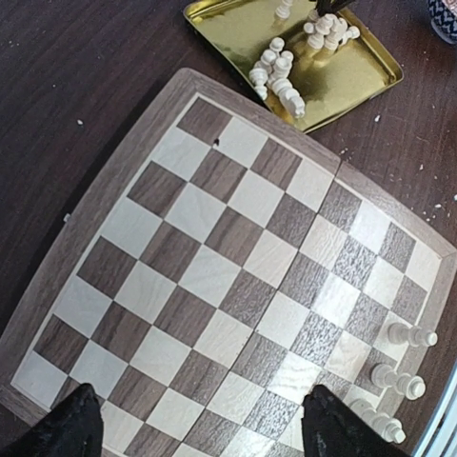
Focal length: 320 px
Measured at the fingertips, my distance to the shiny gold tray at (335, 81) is 29.6 cm.
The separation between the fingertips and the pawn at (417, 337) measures 16.6 cm.
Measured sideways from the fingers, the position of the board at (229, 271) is 1.8 cm to the right.
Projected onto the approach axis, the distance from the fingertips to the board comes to 11.6 cm.
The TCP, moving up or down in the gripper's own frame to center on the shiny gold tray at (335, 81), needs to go 11.5 cm up.
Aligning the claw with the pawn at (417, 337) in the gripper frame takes 14.4 cm to the right and 4.5 cm down.
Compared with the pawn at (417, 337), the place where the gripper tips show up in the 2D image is lower.
